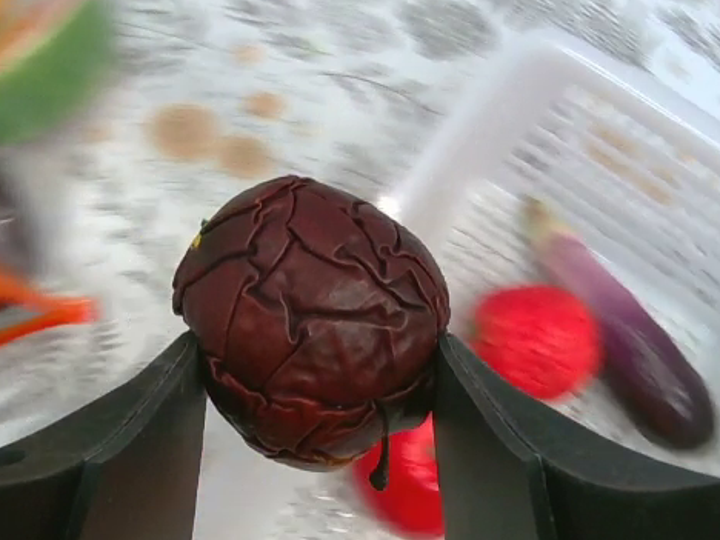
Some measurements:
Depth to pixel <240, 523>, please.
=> 32.4 centimetres
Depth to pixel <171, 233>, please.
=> 35.3 centimetres
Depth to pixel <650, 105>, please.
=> 31.0 centimetres
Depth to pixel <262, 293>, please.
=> 12.4 centimetres
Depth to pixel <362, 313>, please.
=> 12.4 centimetres
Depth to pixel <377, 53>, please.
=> 40.9 centimetres
